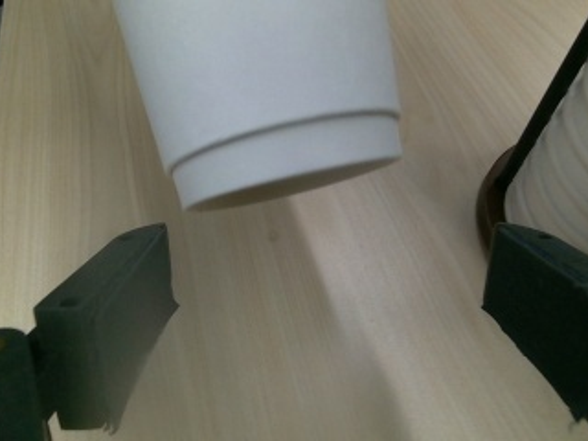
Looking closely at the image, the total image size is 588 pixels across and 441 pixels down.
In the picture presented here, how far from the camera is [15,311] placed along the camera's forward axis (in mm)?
183

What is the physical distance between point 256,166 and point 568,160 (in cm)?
12.3

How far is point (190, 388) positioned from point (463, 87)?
229 millimetres

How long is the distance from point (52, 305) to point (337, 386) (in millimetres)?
132

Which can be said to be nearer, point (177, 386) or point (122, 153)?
point (177, 386)

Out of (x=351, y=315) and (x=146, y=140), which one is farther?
(x=146, y=140)

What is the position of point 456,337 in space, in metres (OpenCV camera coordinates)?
(0.072, 0.051, 0.175)

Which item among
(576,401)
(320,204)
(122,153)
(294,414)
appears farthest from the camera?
(122,153)

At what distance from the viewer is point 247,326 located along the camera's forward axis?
0.18 m

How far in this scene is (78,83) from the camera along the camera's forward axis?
0.26m

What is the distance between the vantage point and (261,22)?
0.08 metres

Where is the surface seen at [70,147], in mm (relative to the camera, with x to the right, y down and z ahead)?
(-131, -43, 232)

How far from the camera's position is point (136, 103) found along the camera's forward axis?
0.25 metres

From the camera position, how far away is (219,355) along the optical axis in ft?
0.57

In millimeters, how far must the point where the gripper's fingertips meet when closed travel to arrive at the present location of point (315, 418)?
89

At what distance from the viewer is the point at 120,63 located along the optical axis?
272mm

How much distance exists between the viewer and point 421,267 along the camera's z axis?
19.2 cm

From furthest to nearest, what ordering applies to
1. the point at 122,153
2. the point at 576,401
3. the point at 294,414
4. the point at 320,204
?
the point at 122,153 → the point at 320,204 → the point at 294,414 → the point at 576,401

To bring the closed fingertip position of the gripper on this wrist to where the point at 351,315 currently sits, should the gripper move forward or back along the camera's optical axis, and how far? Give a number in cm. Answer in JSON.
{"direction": "forward", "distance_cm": 6.9}

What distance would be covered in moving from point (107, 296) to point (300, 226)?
14.3cm

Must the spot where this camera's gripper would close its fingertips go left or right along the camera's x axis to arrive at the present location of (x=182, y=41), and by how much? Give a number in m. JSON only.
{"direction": "left", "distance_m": 0.032}

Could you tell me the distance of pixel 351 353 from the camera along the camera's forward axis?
174mm

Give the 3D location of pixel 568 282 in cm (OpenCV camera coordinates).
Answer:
(4.8, 1.1, 6.9)

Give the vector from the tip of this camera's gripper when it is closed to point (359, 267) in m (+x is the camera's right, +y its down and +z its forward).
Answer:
(0.023, 0.016, 0.081)

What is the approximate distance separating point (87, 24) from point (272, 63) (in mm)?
284

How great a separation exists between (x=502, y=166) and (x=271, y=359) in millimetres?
148

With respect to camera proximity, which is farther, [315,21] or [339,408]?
[339,408]
